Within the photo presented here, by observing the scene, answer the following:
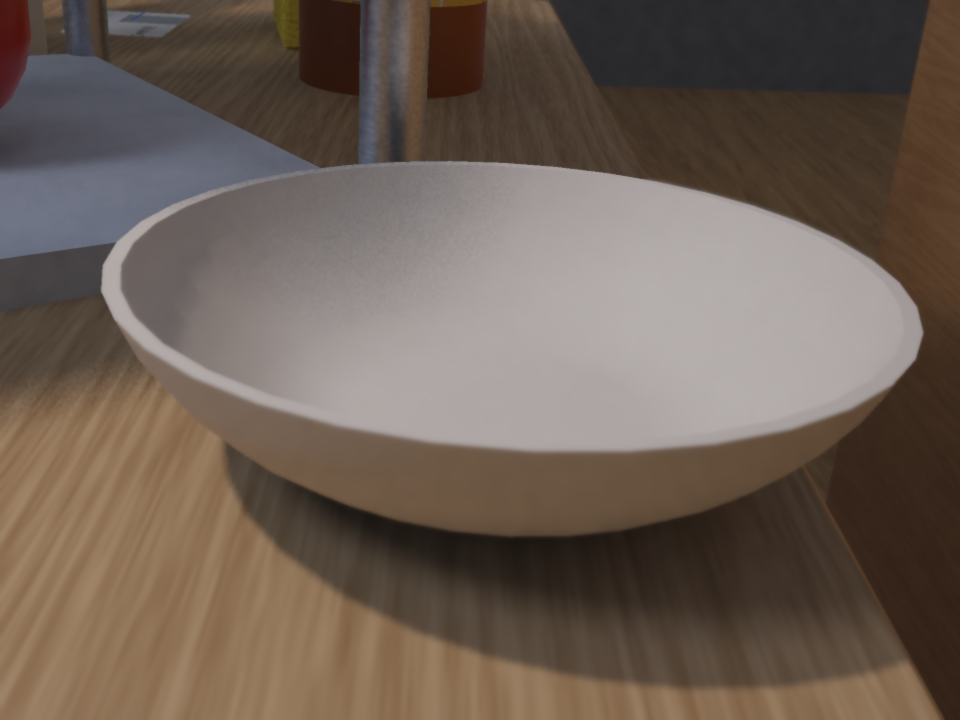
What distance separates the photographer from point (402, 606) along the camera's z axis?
0.178 m

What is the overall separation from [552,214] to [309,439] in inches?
5.33

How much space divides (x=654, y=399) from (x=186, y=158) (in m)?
0.187

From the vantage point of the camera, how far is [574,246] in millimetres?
276

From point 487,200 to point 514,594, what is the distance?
0.405ft

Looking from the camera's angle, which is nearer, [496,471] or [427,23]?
[496,471]

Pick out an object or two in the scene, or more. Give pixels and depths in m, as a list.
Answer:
- bowl (509, 339): 0.265 m

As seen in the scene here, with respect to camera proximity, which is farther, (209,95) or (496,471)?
(209,95)

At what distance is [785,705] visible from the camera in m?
0.162

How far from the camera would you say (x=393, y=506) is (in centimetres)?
16.9

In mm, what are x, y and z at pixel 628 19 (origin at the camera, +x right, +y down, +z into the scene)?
(475, -1090, 3711)

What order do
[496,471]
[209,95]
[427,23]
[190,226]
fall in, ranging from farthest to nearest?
[209,95]
[427,23]
[190,226]
[496,471]

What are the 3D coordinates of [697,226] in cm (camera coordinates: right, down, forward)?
(5.0, -3.1, 26.6)

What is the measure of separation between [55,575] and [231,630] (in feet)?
0.104

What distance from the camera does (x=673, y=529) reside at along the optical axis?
0.202 meters

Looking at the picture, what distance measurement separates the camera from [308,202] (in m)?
0.264

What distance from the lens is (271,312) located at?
24.6 centimetres

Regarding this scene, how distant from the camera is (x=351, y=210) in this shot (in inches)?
10.61
